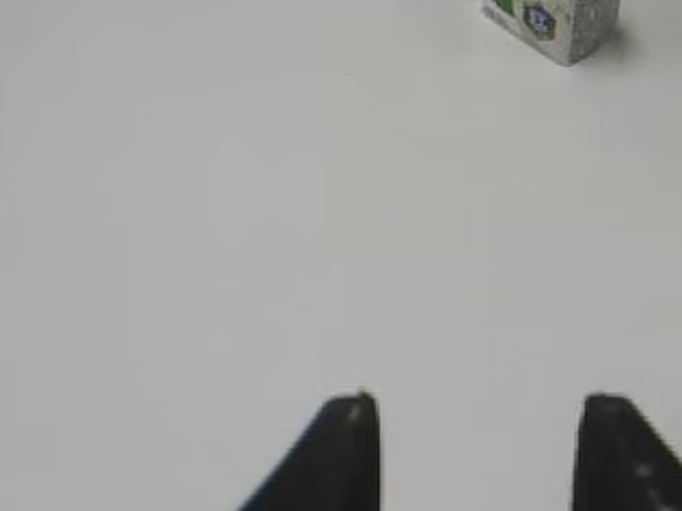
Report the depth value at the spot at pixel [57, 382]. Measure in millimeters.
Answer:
The range from the camera to the spot at pixel [57, 382] is 424 mm.
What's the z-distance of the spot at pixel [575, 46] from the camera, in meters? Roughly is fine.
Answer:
The spot at pixel [575, 46] has a depth from the camera of 0.51 m.
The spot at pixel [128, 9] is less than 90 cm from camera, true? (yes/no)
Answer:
Yes
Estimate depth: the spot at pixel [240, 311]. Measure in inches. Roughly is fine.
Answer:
The z-distance from the camera to the spot at pixel [240, 311] is 17 in.
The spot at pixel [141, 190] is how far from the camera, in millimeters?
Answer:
The range from the camera to the spot at pixel [141, 190] is 484 mm.
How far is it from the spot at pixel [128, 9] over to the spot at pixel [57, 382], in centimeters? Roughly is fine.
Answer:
The segment joining the spot at pixel [128, 9] and the spot at pixel [57, 382] has a length of 23 cm.
